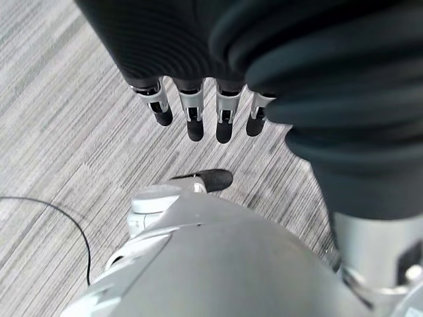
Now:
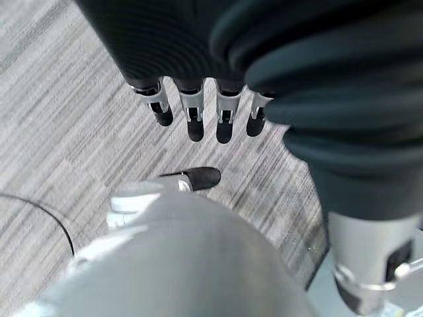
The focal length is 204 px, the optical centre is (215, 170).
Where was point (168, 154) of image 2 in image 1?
[181, 157]
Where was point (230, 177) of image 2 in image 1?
[242, 179]
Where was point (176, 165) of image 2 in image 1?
[189, 167]
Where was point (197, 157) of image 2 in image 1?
[209, 159]
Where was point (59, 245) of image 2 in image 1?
[78, 244]
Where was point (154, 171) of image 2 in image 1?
[167, 173]
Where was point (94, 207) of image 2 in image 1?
[111, 209]
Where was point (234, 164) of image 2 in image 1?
[246, 166]
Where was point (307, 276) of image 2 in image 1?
hidden
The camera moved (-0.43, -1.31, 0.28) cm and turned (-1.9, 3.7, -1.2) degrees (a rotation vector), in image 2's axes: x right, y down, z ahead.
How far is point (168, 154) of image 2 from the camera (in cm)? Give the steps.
Match in image 1: (181, 157)
Lens distortion: small
Without the rotation = (181, 157) rotated by (1.9, -3.7, 1.2) degrees = (168, 149)
Parallax in y = 149 - 154 = -5 px, too small to triangulate
Depth ~ 50.8 cm
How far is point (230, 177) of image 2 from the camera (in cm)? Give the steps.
Match in image 1: (242, 179)
Lens distortion: small
Without the rotation = (242, 179) rotated by (1.9, -3.7, 1.2) degrees = (229, 173)
Parallax in y = 173 - 177 = -4 px, too small to triangulate
Depth ~ 51.9 cm
